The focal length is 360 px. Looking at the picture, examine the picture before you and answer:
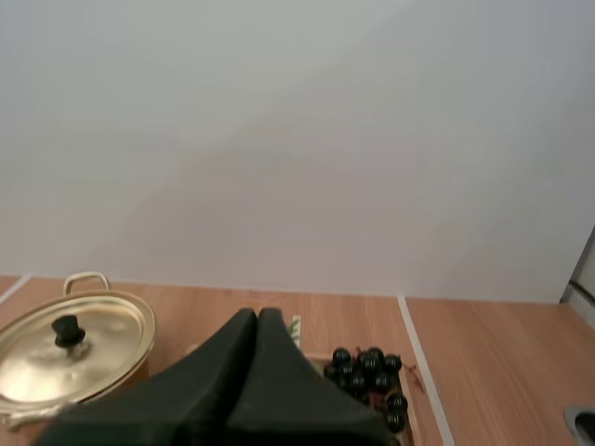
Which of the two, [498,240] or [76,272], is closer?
[498,240]

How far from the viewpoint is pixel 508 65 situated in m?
0.418

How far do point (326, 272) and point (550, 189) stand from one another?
1.096 ft

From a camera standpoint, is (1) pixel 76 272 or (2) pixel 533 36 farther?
(1) pixel 76 272

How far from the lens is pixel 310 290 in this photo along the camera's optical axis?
0.580 meters

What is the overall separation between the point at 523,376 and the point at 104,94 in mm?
629

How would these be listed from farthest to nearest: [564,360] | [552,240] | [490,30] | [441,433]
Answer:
[552,240] → [564,360] → [490,30] → [441,433]

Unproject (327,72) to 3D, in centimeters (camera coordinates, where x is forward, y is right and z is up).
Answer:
(42.6, 3.1, 18.3)

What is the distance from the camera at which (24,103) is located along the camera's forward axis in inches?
17.82

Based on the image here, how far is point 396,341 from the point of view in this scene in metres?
0.492

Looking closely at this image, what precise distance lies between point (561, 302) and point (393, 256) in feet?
0.957

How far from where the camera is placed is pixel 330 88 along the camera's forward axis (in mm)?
435

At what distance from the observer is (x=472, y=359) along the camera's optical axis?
0.467m

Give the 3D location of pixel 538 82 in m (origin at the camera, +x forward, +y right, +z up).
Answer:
(0.425, 0.282, 0.172)

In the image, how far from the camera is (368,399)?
1.209 ft

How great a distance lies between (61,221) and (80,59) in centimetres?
24.0

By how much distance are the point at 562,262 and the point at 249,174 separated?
48.6 centimetres

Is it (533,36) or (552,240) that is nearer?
(533,36)

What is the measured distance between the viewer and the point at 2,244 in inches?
22.02

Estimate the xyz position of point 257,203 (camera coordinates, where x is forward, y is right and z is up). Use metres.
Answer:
(0.510, -0.063, 0.033)

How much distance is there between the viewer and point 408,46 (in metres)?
0.411

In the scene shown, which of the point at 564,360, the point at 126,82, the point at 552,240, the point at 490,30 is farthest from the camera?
the point at 552,240

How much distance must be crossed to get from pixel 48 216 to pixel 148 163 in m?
0.190
